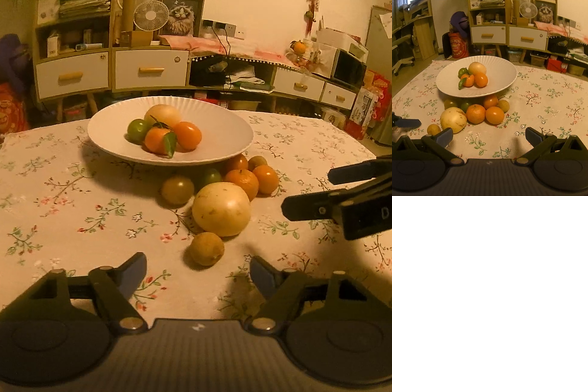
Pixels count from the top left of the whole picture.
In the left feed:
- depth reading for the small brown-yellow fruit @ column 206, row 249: 158 mm.
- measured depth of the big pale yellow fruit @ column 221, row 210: 177 mm.
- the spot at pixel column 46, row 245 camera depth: 157 mm.
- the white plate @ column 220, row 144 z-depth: 282 mm.
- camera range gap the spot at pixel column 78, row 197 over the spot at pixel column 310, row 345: 166 mm.
